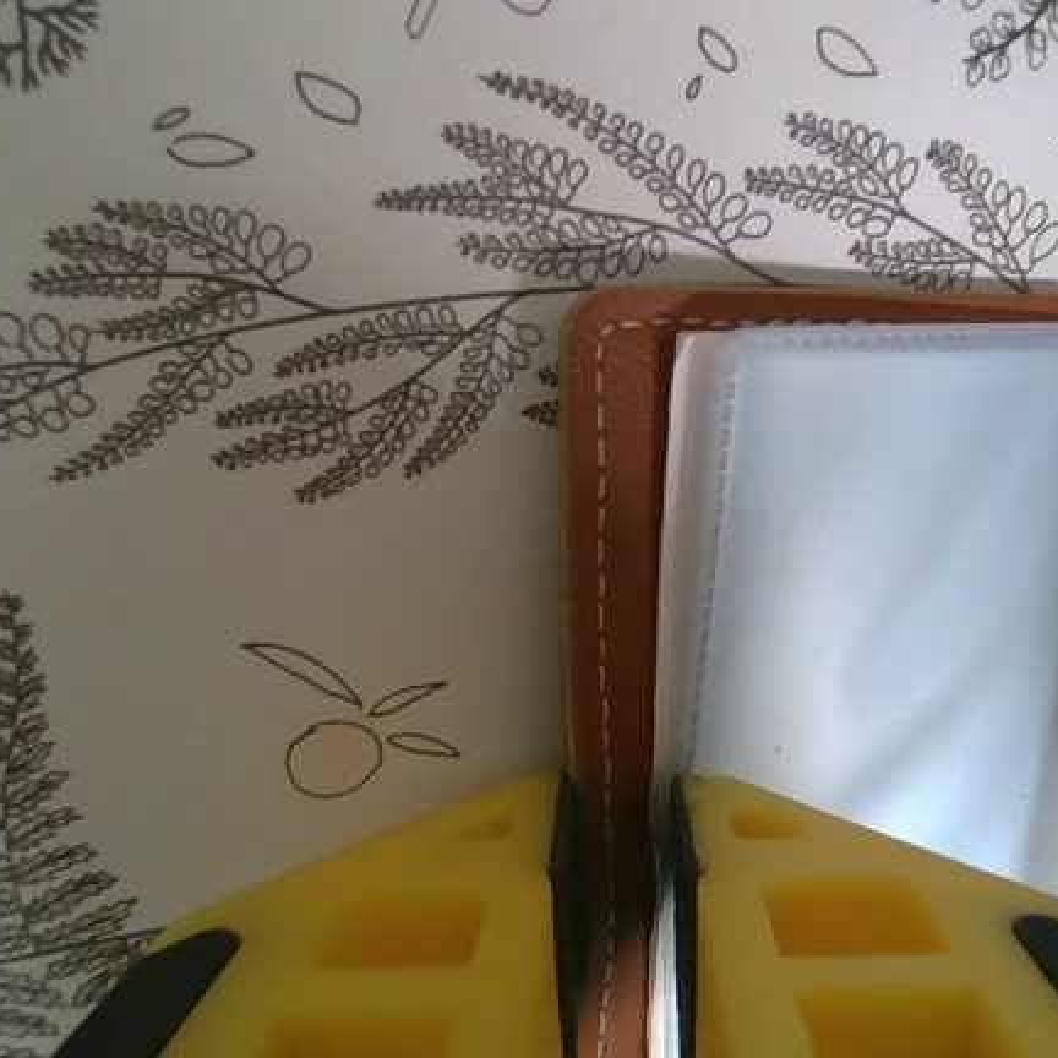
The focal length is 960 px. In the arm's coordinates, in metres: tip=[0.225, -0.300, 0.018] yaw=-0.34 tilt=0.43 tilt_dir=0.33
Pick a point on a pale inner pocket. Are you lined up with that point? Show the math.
Pale inner pocket: pixel (892, 618)
Going straight down, the gripper lands at: (624, 821)
Gap right in the image ~ 0.030 m
Gap up in the image ~ 0.017 m
Image right, in the arm's axes = (cos(yaw), sin(yaw)) = (cos(-0.34), sin(-0.34)) = (0.943, -0.333)
Image up, in the arm's axes = (-sin(yaw), cos(yaw)) = (0.333, 0.943)
Move = gap right * image right + gap up * image up = 0.030 * (0.943, -0.333) + 0.017 * (0.333, 0.943) = (0.034, 0.006) m
Target = tip + move = (0.225, -0.300) + (0.034, 0.006) = (0.259, -0.294) m
Distance to move = sqrt(0.034**2 + 0.006**2) = 0.035 m
Lined up (within 0.02 m)? 0.035 >= 0.02, so no
